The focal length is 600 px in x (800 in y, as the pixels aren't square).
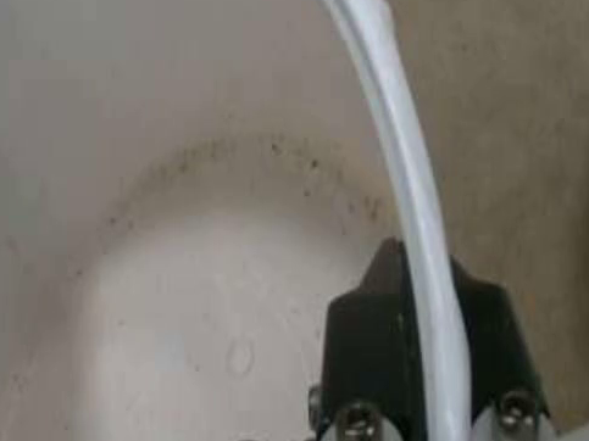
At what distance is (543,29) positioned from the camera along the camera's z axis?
0.902m

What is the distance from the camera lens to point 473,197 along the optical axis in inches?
34.23

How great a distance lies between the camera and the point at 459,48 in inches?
37.84

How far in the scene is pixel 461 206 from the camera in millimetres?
875

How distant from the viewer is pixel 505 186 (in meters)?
0.851

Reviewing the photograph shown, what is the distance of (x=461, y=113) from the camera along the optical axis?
921 mm

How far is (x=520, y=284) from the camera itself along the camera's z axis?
799mm

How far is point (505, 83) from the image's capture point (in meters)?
0.903
